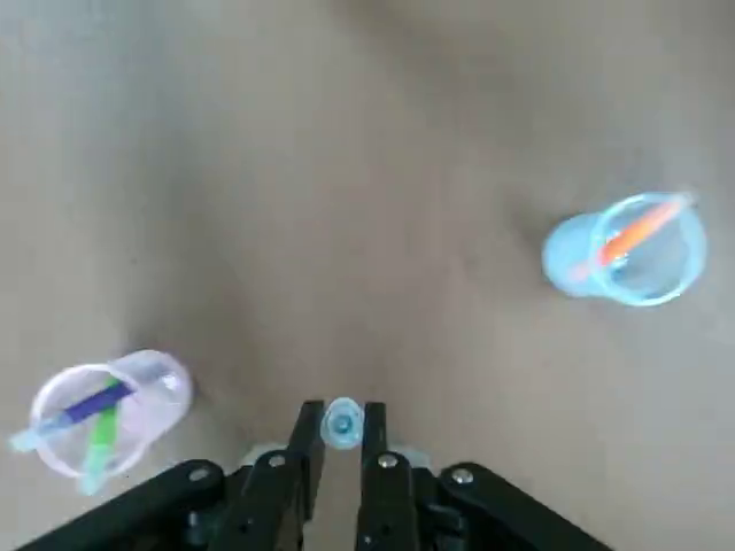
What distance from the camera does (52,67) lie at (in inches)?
17.10

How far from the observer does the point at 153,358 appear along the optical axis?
416 millimetres

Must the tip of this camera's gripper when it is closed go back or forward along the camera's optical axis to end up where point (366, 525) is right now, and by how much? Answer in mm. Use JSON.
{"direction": "back", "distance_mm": 78}

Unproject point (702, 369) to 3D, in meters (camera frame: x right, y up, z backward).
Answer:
(0.350, -0.092, -0.465)

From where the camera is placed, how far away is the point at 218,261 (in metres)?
0.441

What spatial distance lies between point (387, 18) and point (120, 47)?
0.270 metres

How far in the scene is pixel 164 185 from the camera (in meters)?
0.439

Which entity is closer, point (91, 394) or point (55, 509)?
point (91, 394)

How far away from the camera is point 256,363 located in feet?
1.450

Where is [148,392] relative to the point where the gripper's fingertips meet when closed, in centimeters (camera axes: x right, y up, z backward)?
(-18.4, -4.5, -22.9)

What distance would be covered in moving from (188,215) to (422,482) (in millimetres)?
399

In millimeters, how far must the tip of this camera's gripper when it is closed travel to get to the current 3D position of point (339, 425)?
5

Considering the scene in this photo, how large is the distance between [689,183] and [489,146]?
0.217m

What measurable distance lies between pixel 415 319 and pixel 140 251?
280mm

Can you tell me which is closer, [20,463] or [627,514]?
[20,463]

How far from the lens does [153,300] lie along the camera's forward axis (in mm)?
437

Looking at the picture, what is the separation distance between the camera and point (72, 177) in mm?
434

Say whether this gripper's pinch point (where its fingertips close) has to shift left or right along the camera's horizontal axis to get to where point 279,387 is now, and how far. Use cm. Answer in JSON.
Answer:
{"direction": "left", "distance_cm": 8.1}

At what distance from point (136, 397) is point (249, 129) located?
10.71 inches

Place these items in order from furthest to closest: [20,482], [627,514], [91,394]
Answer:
1. [627,514]
2. [20,482]
3. [91,394]

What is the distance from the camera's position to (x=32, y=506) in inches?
16.79

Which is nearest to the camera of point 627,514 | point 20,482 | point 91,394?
point 91,394

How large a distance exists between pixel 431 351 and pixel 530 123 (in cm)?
25.8

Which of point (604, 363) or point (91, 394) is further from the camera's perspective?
point (604, 363)

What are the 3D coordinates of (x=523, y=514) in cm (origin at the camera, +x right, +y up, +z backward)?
(3.1, -4.7, -8.9)

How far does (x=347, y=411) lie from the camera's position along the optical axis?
162 millimetres

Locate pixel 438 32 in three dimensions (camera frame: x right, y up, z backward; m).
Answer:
(0.071, 0.257, -0.457)
